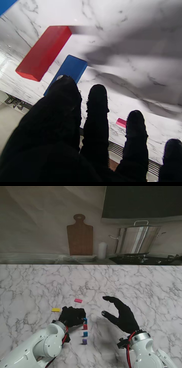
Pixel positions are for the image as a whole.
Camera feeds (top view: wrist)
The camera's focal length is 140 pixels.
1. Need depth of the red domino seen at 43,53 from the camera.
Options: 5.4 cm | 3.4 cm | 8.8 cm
8.8 cm
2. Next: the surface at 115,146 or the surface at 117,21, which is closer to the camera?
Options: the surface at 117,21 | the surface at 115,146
the surface at 117,21
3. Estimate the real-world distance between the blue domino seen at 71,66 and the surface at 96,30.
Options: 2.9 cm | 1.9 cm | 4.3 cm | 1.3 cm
4.3 cm
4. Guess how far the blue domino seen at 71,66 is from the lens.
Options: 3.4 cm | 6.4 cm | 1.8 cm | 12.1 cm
12.1 cm
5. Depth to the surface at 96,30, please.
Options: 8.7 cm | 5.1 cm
8.7 cm
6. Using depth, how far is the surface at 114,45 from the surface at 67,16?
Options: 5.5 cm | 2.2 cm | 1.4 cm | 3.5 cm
3.5 cm
